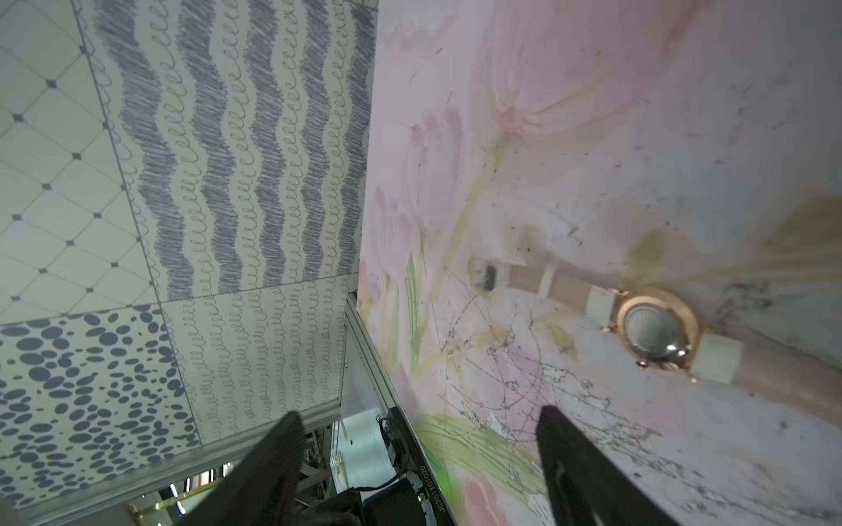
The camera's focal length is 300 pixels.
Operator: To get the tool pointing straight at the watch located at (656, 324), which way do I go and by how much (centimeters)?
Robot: 10.2 cm to the right, then 0.7 cm up
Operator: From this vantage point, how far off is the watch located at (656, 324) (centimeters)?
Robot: 12.7 cm
